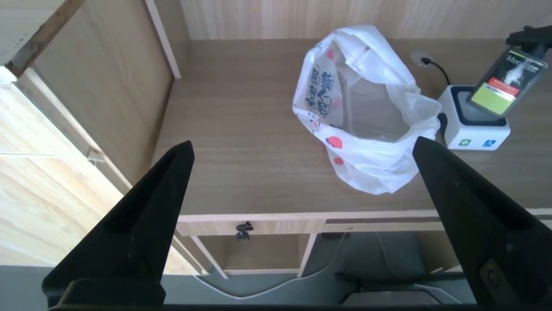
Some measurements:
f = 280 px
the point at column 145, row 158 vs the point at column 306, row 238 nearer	The point at column 145, row 158
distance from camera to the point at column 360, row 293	1064 mm
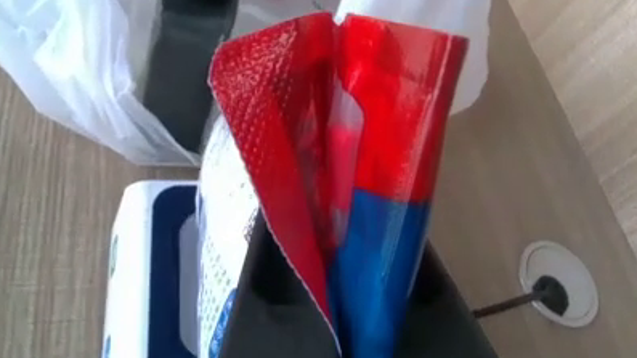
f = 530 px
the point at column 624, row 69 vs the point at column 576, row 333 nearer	The point at column 576, row 333
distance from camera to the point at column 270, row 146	69 mm
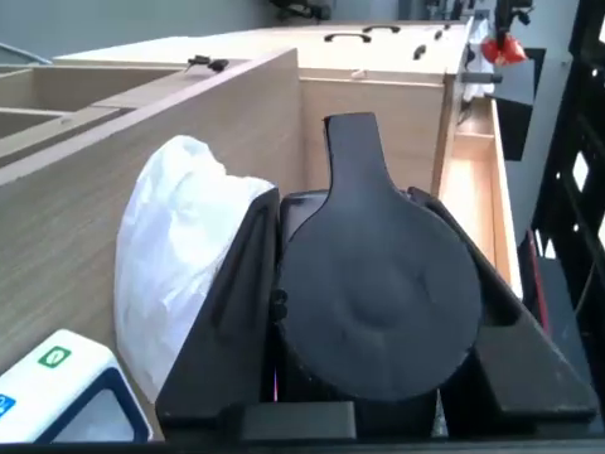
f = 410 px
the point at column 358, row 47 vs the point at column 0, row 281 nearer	The point at column 0, row 281
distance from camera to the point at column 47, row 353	305 mm
